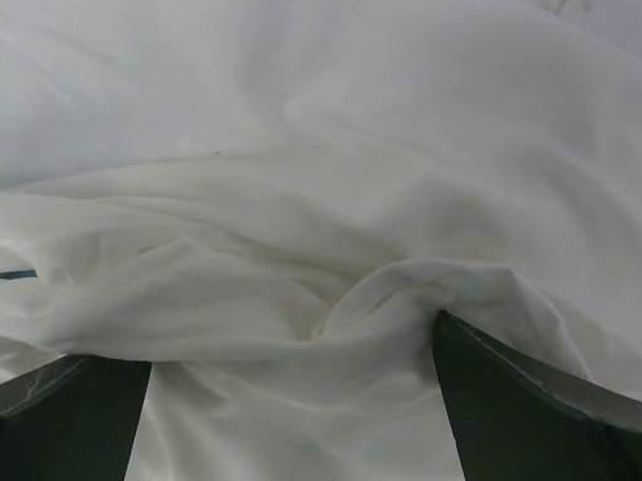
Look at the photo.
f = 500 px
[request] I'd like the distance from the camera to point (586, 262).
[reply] 0.153 meters.
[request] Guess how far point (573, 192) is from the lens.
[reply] 0.149 meters.
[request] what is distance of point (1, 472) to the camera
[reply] 0.070 meters.
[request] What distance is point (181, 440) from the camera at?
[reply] 0.154 meters.
